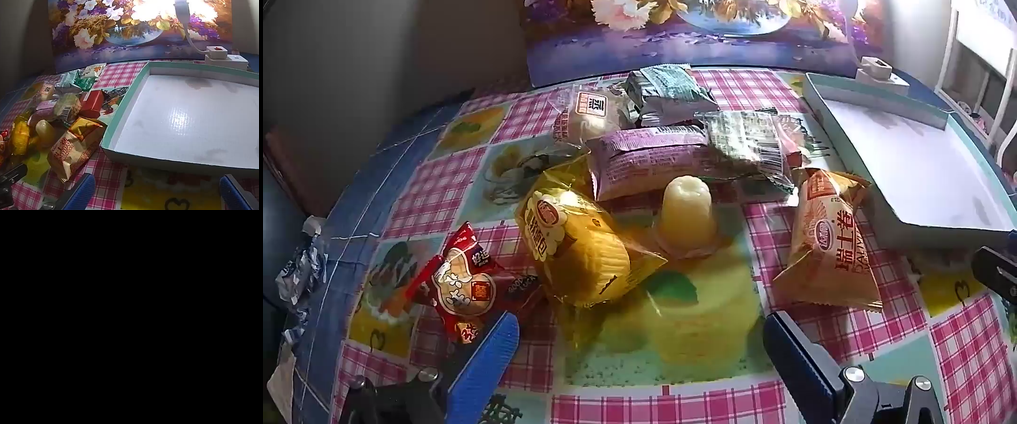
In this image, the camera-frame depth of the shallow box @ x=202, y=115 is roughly 217 mm.
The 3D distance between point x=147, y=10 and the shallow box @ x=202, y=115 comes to 334 mm.
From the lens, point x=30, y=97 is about 448 mm away.
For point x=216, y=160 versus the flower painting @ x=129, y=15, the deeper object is the flower painting @ x=129, y=15.
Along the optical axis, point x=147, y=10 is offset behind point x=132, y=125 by 133 mm.
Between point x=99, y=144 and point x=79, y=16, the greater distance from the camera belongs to point x=79, y=16.
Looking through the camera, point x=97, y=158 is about 202 mm away.
